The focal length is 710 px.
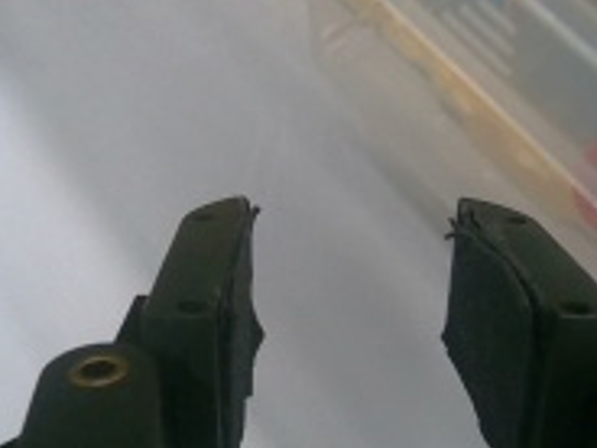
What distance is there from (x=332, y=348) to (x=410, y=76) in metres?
0.13

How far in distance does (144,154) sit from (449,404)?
162mm

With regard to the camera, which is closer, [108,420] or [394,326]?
[108,420]

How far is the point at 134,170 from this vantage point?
0.990ft

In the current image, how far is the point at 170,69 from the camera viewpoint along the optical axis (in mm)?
323

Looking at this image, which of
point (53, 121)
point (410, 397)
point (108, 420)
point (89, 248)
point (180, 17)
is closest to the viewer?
point (108, 420)

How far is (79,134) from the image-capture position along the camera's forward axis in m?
0.31

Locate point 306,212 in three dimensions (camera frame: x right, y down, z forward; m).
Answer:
(0.003, -0.005, 0.293)

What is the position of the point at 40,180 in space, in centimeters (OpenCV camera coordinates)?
(-10.9, -1.9, 30.0)

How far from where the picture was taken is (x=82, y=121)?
312mm

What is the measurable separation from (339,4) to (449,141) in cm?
8.7

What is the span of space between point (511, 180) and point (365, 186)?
62 mm

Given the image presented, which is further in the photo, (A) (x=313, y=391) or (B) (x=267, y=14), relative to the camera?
(B) (x=267, y=14)

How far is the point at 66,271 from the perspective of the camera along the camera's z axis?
28.2 centimetres

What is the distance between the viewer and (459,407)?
0.26 meters

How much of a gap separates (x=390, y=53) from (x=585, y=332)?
0.27 metres

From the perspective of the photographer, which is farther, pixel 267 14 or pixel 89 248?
pixel 267 14

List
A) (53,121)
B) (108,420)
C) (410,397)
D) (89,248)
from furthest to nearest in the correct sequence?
(53,121) → (89,248) → (410,397) → (108,420)

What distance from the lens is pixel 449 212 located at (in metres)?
0.29

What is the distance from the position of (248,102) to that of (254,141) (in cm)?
2.1

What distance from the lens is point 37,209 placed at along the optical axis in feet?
0.96

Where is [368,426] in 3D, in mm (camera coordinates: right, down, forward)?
(26, 74, 257)

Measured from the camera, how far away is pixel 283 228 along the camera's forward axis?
0.953ft
